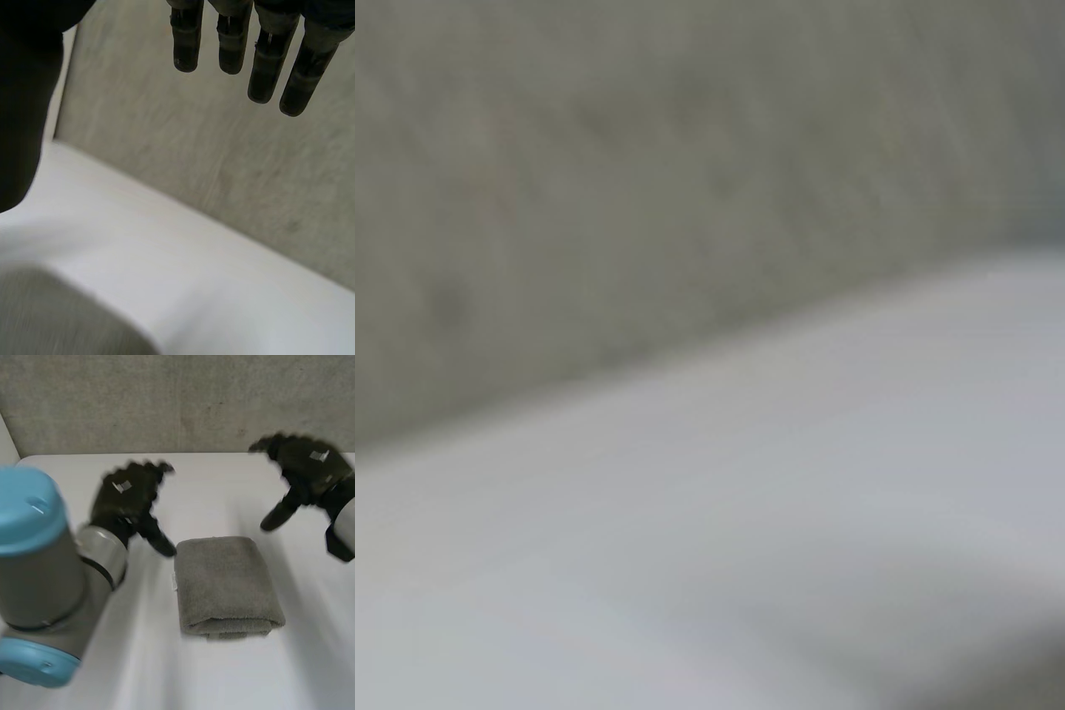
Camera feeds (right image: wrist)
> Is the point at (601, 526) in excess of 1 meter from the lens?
No.
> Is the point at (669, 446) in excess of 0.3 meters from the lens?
Yes.
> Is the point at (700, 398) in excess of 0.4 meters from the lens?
Yes.
